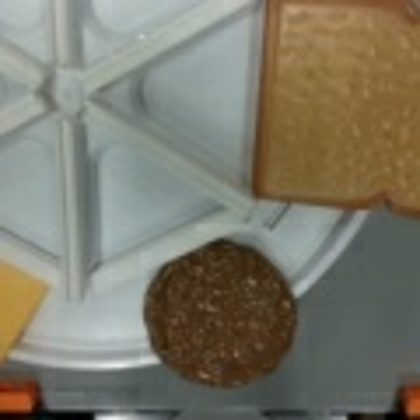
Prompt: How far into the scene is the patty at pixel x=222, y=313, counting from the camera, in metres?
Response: 0.252 metres

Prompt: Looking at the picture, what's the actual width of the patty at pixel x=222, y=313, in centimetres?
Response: 7.2 centimetres

